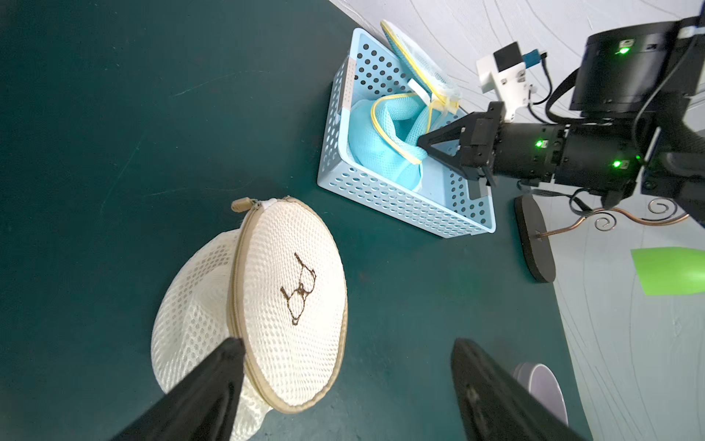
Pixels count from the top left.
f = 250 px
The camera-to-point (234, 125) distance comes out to 28.9 cm.
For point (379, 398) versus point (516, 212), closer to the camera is point (379, 398).
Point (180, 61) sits 27.5 cm from the camera.
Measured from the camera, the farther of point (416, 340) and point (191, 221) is point (416, 340).
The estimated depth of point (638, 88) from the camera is 18.3 cm.
